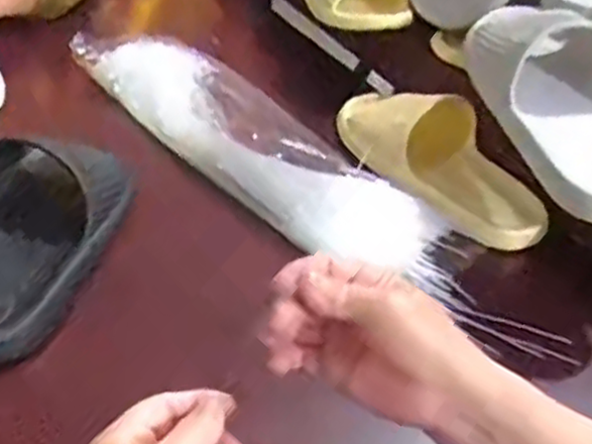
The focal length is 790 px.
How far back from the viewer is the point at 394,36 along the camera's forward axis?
860 mm

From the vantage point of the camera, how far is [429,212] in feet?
2.28

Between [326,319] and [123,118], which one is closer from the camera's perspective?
[326,319]

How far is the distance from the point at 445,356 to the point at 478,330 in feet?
0.61

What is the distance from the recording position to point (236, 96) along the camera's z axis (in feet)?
2.73

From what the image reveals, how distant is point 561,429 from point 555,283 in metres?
0.24

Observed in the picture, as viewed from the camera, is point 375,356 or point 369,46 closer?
point 375,356

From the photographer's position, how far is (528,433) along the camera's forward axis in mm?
422

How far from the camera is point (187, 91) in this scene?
0.84 m

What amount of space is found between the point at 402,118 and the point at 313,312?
352 millimetres

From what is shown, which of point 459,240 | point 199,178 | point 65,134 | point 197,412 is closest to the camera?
point 197,412

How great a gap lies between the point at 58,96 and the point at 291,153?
315mm

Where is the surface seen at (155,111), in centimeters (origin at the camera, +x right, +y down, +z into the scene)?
(-14.3, -11.3, 79.6)

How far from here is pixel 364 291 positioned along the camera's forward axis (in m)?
0.44

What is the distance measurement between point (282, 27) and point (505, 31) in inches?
15.27

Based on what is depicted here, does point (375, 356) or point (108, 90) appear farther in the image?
point (108, 90)

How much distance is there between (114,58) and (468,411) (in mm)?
573

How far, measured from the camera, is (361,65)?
96.7 centimetres

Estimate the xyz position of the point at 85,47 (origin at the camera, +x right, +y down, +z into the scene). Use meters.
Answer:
(-0.235, -0.194, 0.870)

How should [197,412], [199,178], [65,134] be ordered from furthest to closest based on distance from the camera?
[65,134]
[199,178]
[197,412]

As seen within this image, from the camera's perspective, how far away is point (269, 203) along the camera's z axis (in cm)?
68.8

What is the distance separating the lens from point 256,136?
0.79 meters

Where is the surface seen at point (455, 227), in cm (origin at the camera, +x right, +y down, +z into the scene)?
(13.9, 0.5, 69.0)
